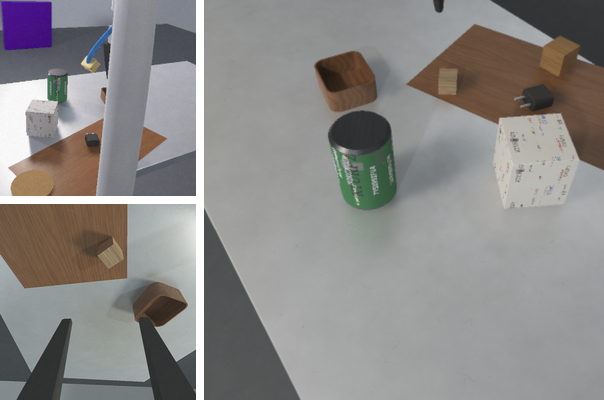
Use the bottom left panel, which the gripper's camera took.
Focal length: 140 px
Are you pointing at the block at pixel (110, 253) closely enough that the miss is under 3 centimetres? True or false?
True.
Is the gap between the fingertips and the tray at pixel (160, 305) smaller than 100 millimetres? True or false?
False.
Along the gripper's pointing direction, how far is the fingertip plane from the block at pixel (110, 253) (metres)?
0.115 metres.
